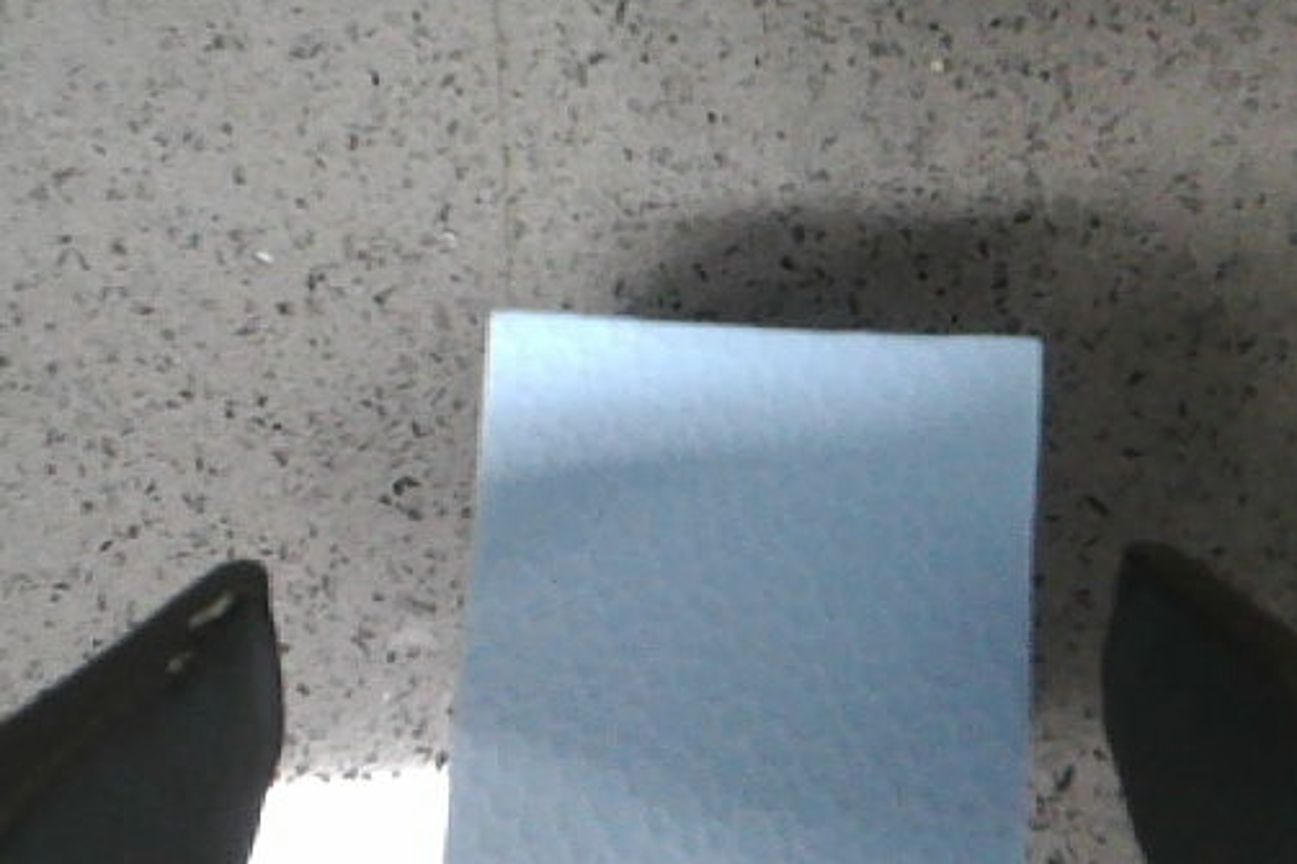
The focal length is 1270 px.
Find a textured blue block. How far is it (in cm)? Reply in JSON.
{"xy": [743, 705], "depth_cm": 13.0}
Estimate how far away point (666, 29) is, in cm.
20.1
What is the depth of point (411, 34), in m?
0.204
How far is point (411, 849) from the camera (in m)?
0.191
